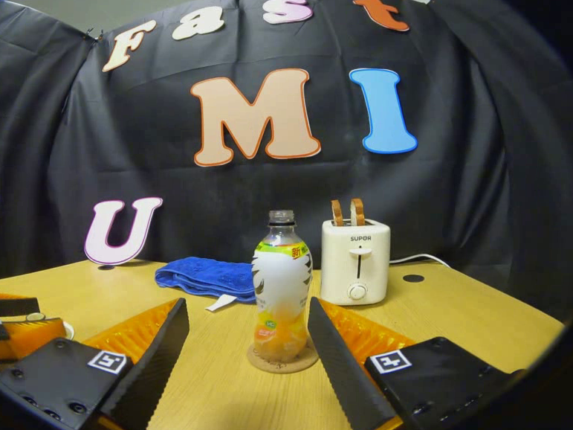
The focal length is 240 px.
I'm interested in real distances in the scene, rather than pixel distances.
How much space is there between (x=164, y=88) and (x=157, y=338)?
0.925m

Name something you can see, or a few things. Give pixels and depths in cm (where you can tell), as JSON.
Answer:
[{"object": "white toaster", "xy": [355, 261], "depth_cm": 39.2}, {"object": "round coaster", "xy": [282, 361], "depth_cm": 24.1}, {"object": "folded blue towel", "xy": [206, 276]}, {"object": "water bottle", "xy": [282, 285]}]

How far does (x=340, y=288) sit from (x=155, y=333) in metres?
0.356

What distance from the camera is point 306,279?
0.754 ft

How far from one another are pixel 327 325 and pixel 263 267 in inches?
4.71

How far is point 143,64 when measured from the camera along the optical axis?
66.3 centimetres

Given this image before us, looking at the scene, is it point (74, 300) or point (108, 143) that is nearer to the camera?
point (74, 300)

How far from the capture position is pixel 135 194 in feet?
2.436

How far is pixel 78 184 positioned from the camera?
0.707 m

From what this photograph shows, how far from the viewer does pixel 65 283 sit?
0.421 metres

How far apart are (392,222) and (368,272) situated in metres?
0.303

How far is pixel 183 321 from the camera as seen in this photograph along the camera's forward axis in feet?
0.398

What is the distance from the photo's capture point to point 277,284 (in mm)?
220

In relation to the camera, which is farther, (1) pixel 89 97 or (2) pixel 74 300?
(1) pixel 89 97

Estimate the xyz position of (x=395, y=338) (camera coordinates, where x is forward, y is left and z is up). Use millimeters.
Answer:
(92, -55, -68)

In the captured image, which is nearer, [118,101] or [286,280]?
[286,280]

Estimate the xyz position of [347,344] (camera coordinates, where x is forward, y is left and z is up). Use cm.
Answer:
(9.4, -3.1, -6.8)

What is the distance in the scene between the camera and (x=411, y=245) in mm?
636
